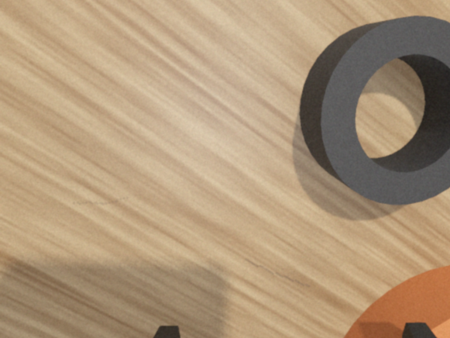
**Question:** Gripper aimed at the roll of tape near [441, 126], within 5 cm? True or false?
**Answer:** False

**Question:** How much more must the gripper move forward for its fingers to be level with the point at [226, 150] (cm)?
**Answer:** 3.2 cm

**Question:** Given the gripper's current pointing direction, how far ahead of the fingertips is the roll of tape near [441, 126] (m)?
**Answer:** 0.036 m

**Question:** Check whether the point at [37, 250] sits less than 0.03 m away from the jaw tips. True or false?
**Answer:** False

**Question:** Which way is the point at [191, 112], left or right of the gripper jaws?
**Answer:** Left

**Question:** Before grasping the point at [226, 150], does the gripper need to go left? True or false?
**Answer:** True

